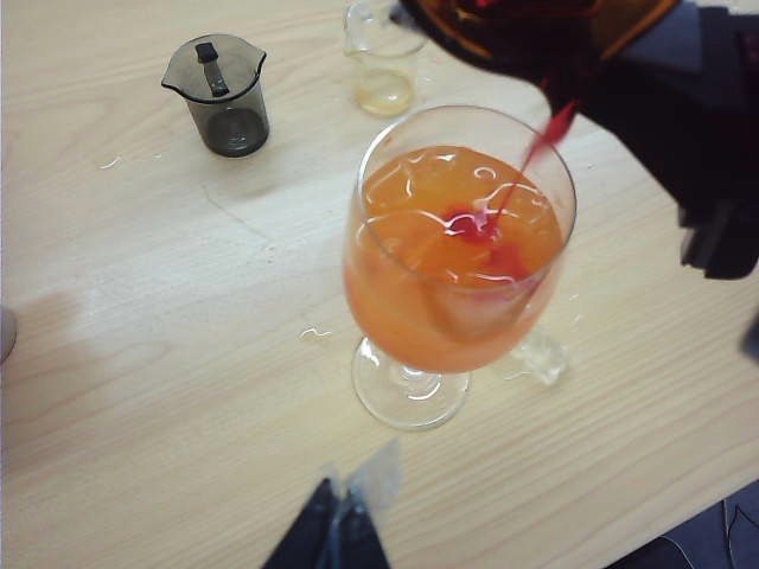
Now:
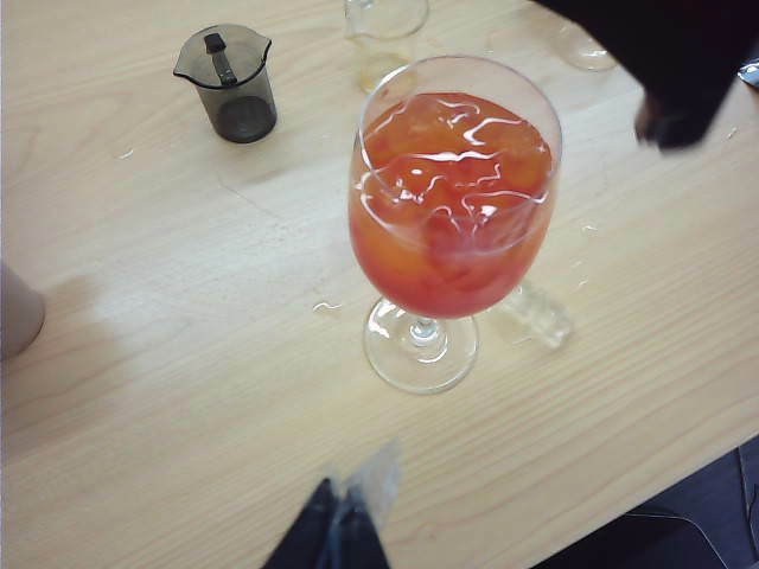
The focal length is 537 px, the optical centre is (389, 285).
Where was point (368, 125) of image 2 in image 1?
[367, 177]
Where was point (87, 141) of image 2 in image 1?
[68, 149]
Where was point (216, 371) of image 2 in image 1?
[196, 400]
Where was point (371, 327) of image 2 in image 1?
[360, 358]
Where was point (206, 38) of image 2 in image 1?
[198, 47]
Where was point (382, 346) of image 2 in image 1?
[371, 378]
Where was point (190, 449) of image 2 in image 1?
[165, 484]
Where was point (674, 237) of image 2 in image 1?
[673, 273]
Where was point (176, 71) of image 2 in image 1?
[164, 82]
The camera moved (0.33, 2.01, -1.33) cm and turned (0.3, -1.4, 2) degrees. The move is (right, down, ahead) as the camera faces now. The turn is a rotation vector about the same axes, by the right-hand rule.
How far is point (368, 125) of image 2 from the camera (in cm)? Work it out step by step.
Same point in image 1: (367, 177)
Lens distortion: small
Corrected for the turn = (367, 177) rotated by (-0.3, 1.4, -2) degrees = (376, 181)
Disparity in y = 181 - 125 = 56 px
Pixels from centre = 181 - 285 = -104 px
Depth = (focal length × move down - pixels from centre × move ahead) / disparity = (537 × 2.01 - (-104) × (-1.33)) / 56 = (1079.37 - 138.32) / 56 = 941.05 / 56 = 16.8 cm
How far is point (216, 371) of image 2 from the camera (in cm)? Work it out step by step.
Same point in image 1: (196, 400)
Lens distortion: small
Corrected for the turn = (196, 400) rotated by (-0.3, 1.4, -2) degrees = (215, 408)
Disparity in y = 408 - 371 = 37 px
Pixels from centre = 408 - 285 = 123 px
Depth = (focal length × move down - pixels from centre × move ahead) / disparity = (537 × 2.01 - 123 × (-1.33)) / 37 = (1079.37 - (-163.59)) / 37 = 1242.96 / 37 = 33.6 cm
